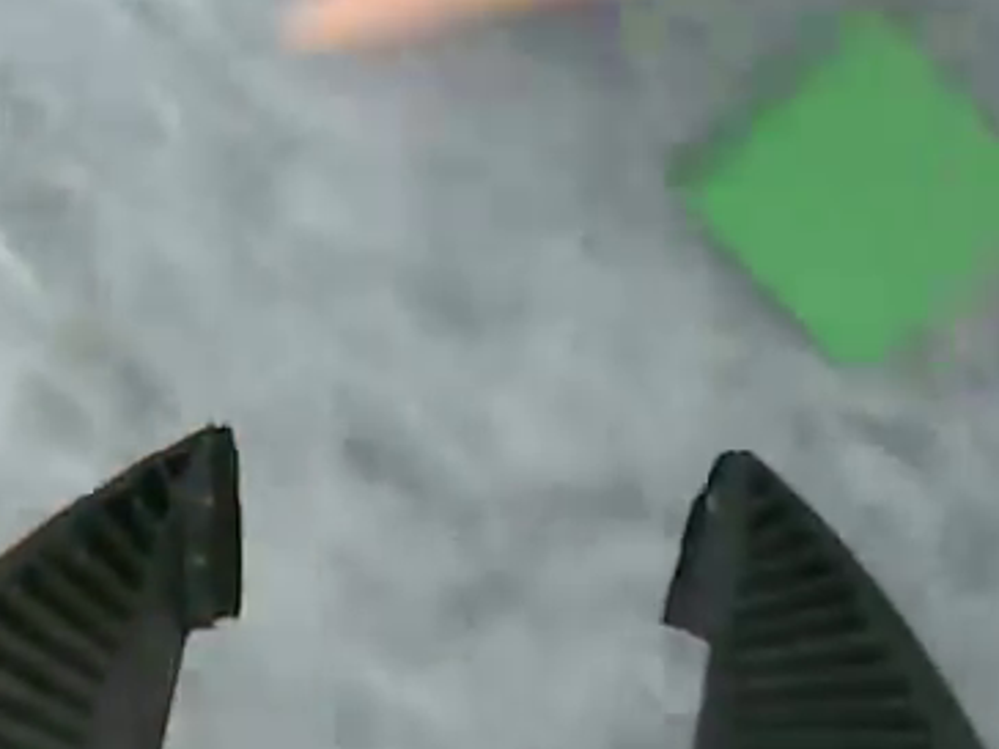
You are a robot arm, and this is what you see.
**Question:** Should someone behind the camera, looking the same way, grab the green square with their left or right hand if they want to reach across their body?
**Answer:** left

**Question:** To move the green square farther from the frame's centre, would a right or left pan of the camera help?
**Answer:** left

